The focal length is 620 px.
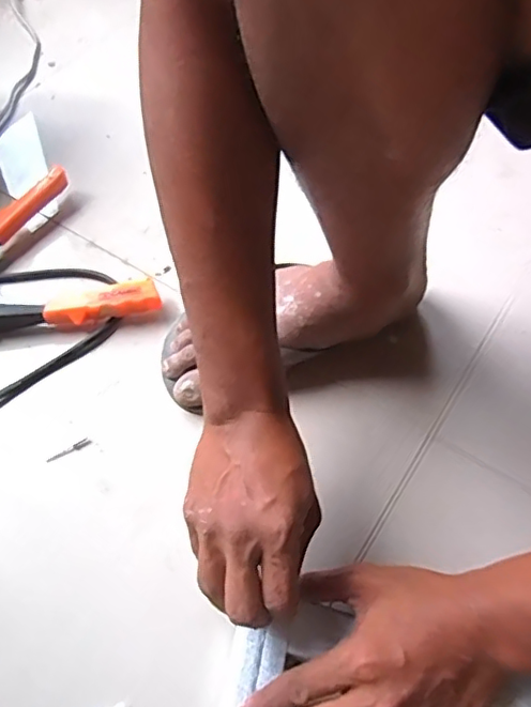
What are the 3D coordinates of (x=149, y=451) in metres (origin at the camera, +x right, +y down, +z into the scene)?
(-0.096, 0.080, 0.502)

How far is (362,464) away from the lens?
1.678ft

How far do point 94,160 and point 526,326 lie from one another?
18.93 inches

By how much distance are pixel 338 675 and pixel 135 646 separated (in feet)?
0.453

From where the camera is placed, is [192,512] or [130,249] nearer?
[192,512]

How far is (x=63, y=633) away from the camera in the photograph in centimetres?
42.0

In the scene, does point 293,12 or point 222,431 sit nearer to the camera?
point 293,12

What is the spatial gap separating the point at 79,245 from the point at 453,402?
0.385 meters

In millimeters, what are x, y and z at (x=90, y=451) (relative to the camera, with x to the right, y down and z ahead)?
(-144, 81, 500)

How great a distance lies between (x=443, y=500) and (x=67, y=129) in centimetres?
57.3

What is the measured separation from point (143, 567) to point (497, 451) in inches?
11.54

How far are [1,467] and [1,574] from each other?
83 millimetres

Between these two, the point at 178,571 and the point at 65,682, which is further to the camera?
the point at 178,571

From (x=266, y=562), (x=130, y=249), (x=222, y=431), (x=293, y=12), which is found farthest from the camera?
(x=130, y=249)

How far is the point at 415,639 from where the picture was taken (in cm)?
37.9

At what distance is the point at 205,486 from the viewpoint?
0.397m

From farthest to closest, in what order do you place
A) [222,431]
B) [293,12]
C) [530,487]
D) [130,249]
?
[130,249] > [530,487] > [222,431] > [293,12]

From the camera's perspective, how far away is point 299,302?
1.665 ft

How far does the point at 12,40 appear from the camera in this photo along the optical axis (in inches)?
33.71

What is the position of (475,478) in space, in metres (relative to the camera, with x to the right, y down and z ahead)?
(0.161, 0.097, 0.509)

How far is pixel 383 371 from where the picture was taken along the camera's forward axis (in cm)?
56.1

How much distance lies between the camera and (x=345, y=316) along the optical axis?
19.68 inches

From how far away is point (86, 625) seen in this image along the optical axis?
0.424m
